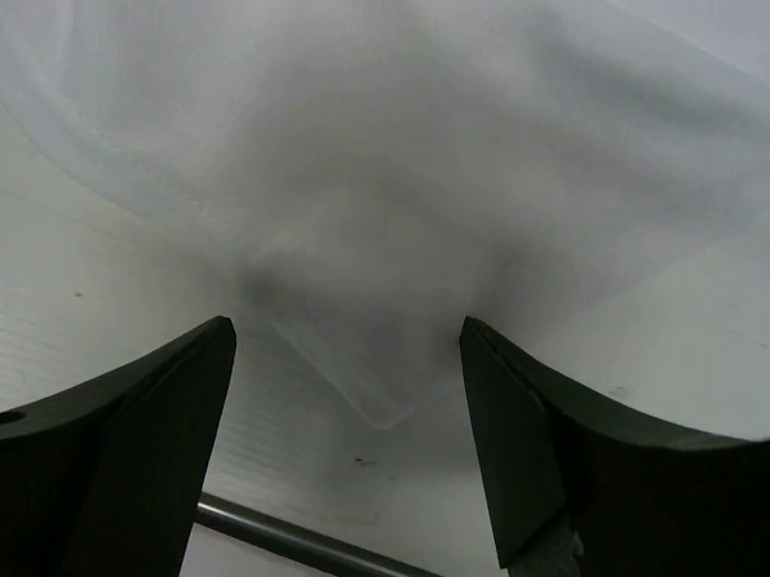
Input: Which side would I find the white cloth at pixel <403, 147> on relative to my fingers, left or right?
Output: right
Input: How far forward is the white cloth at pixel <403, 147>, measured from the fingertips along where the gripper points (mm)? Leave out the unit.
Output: 25
